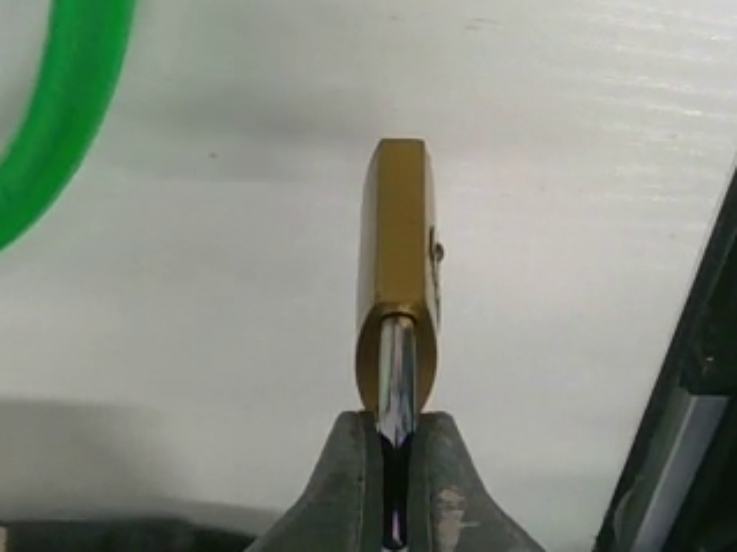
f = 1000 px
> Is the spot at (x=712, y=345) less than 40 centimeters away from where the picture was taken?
yes
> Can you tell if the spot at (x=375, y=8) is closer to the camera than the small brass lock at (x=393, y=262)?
no
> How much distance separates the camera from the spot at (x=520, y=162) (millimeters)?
192 millimeters
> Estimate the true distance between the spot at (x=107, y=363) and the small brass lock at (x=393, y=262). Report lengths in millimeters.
117 millimeters
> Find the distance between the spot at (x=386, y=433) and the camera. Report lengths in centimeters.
12.7 centimeters
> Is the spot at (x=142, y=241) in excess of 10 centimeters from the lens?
yes
